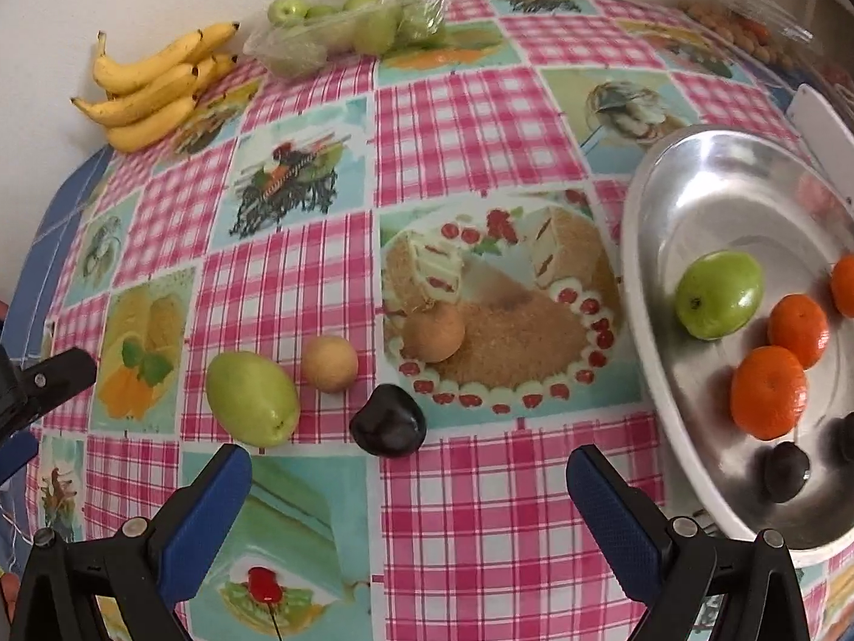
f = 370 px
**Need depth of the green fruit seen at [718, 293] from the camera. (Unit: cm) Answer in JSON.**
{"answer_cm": 11.0}

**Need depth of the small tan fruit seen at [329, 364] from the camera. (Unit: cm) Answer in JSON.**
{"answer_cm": 15.2}

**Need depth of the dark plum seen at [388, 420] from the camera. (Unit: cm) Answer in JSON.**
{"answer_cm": 13.7}

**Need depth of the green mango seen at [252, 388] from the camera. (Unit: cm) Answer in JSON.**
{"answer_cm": 14.2}

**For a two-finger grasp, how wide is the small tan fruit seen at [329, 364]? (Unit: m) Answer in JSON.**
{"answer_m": 0.026}

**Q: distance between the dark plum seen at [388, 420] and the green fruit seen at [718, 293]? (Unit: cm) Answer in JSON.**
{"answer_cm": 14.3}

